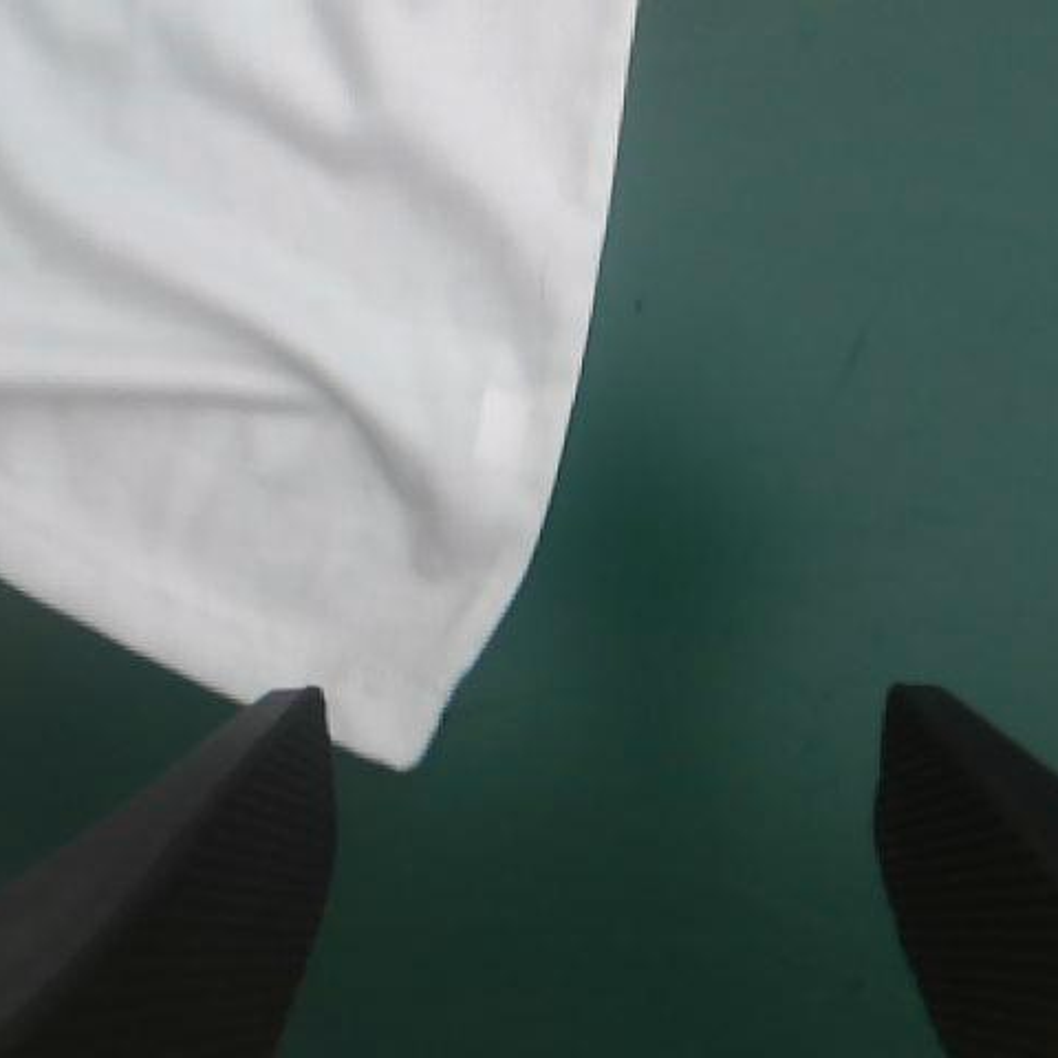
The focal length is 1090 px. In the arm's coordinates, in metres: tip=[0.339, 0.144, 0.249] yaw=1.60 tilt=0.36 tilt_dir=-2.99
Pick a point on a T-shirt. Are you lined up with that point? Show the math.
T-shirt: pixel (217, 331)
Spot straight below the gripper: (616, 600)
Offset right in the image ≈ -0.103 m
Offset up in the image ≈ 0.068 m
Image right, in the arm's axes = (cos(yaw), sin(yaw)) = (cos(1.60), sin(1.60)) = (-0.029, 1.000)
Image up, in the arm's axes = (-sin(yaw), cos(yaw)) = (-1.000, -0.029)
Move = offset right × image right + offset up × image up = -0.103 × (-0.029, 1.000) + 0.068 × (-1.000, -0.029) = (-0.065, -0.105) m
Target = tip + move = (0.339, 0.144) + (-0.065, -0.105) = (0.274, 0.039) m
Distance to move = √((-0.065)² + (-0.105)²) = 0.123 m
Lined up (within 0.02 m)? 0.123 ≥ 0.02, so no
